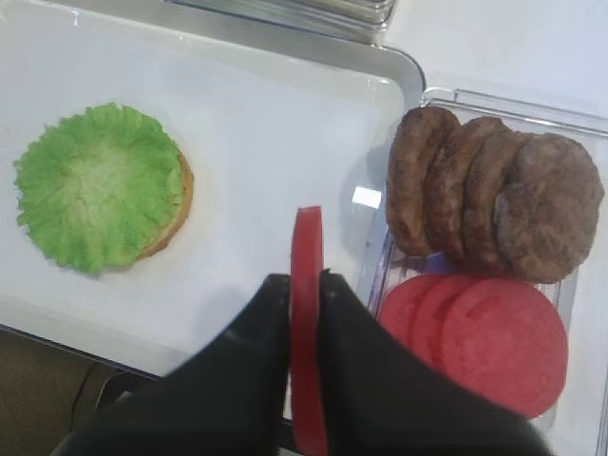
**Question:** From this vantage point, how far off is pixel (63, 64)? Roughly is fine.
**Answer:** 36 centimetres

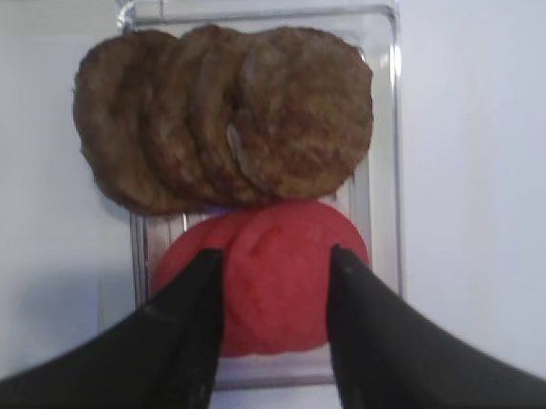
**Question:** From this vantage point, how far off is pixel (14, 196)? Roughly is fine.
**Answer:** 27 centimetres

